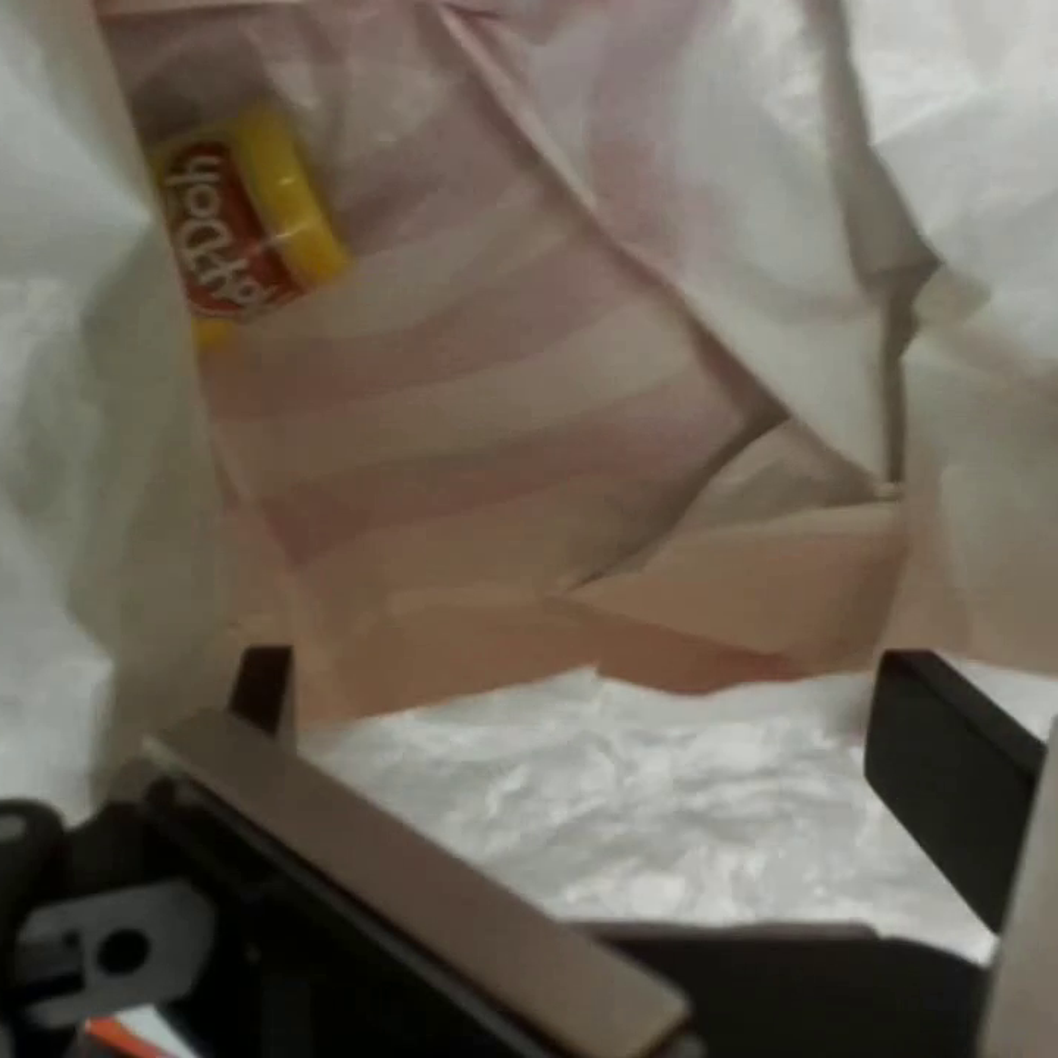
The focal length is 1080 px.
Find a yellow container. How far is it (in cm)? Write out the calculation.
Position in the image: (252, 232)
Edge pixels: (197, 130), (275, 305)
Span in the image = √((275 - 197)² + (305 - 130)²) = 192 px
True span ≈ 3.7 cm
Distance from the camera = focal length · true span / span in the image = 1080 · 3.7 / 192 = 20.8 cm
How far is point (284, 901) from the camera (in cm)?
9.2
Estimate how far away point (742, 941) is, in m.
0.094
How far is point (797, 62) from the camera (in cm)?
22.4
